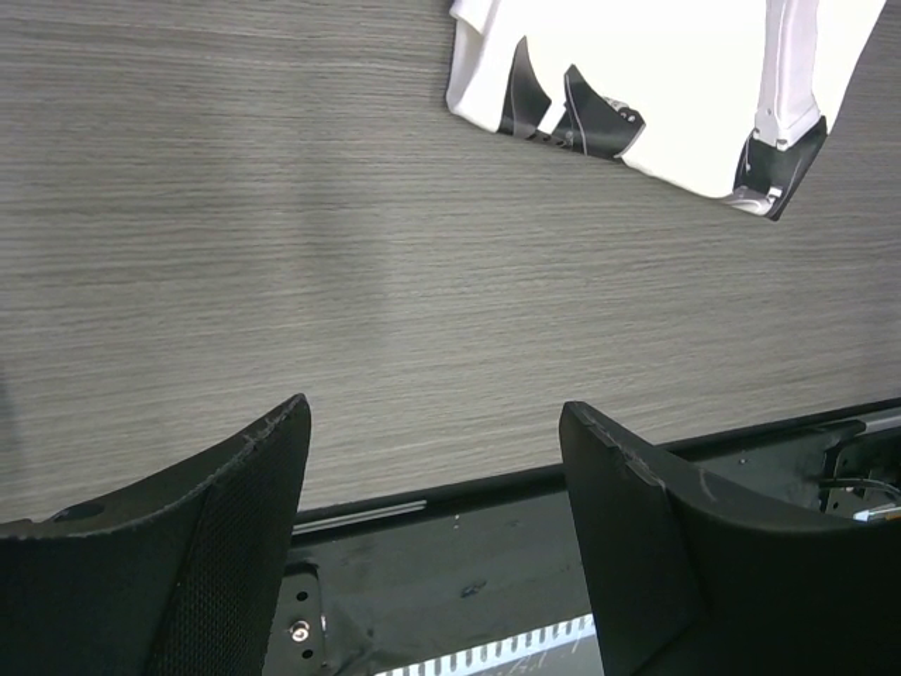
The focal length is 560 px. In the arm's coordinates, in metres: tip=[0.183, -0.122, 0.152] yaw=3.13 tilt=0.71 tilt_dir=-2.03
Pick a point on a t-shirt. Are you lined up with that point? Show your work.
T-shirt: pixel (714, 97)
Going straight down, the gripper lands at: (344, 313)
Error right in the picture ≈ 0.200 m
Error up in the picture ≈ 0.109 m
Picture right, in the arm's axes = (cos(yaw), sin(yaw)) = (cos(3.13), sin(3.13)) = (-1.000, 0.012)
Picture up, in the arm's axes = (-sin(yaw), cos(yaw)) = (-0.012, -1.000)
Move = error right × picture right + error up × picture up = 0.200 × (-1.000, 0.012) + 0.109 × (-0.012, -1.000) = (-0.201, -0.107) m
Target = tip + move = (0.183, -0.122) + (-0.201, -0.107) = (-0.018, -0.229) m
Distance to move = √((-0.201)² + (-0.107)²) = 0.228 m
Lined up (within 0.02 m)? 0.228 ≥ 0.02, so no
